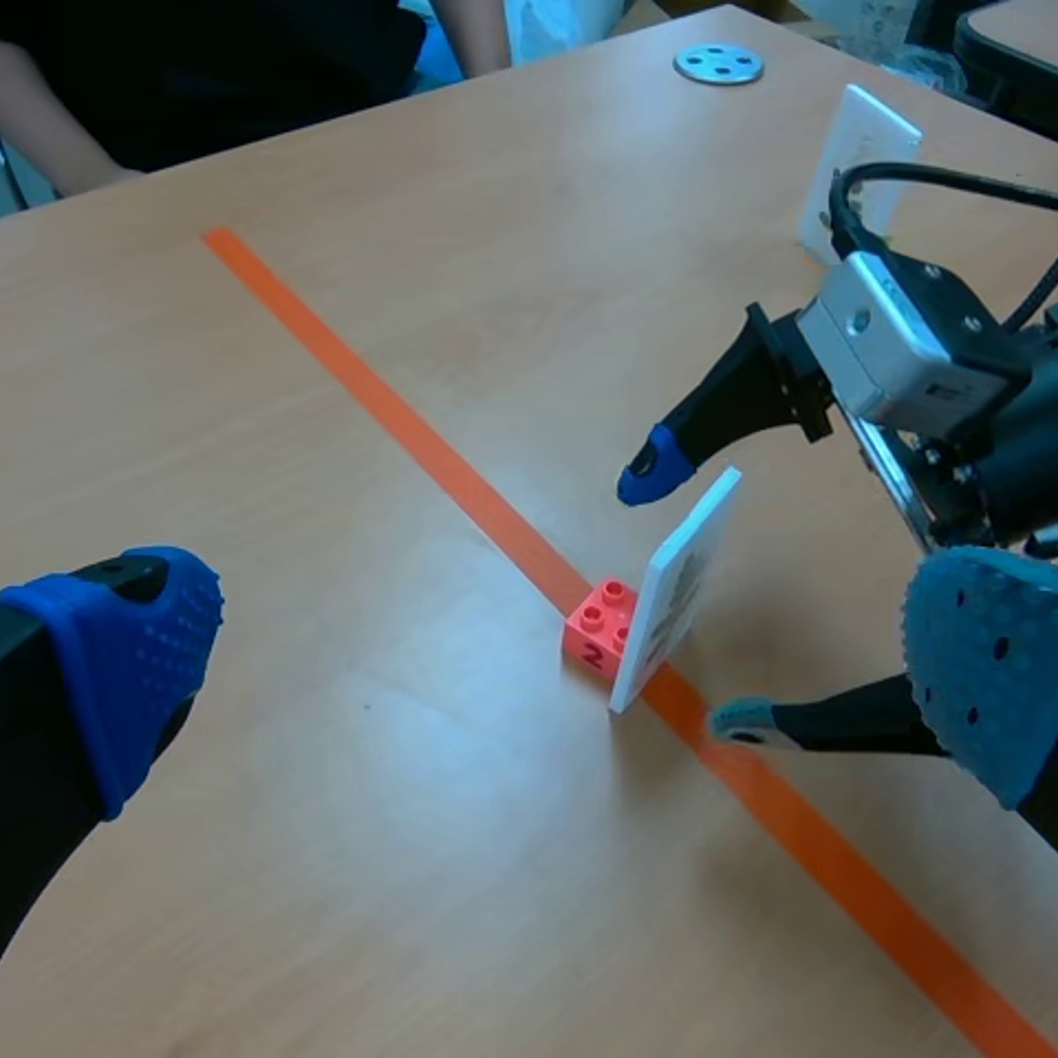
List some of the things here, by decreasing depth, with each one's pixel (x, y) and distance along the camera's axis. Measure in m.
1. round metal disc: [717, 65], 0.727 m
2. red toy block: [596, 633], 0.352 m
3. orange tape strip: [951, 981], 0.286 m

